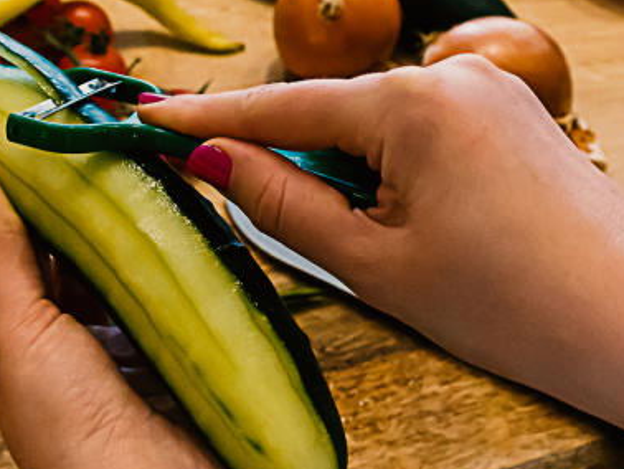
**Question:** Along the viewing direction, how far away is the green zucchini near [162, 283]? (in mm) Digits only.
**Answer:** 424

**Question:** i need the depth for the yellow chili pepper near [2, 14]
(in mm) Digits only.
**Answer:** 660

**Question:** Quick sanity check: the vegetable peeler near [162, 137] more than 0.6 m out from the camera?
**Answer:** no

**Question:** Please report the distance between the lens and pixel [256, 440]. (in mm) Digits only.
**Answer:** 402

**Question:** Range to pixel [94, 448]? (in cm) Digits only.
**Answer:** 41.8

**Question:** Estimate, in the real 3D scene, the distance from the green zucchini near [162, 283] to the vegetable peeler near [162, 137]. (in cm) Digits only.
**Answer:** 4.9

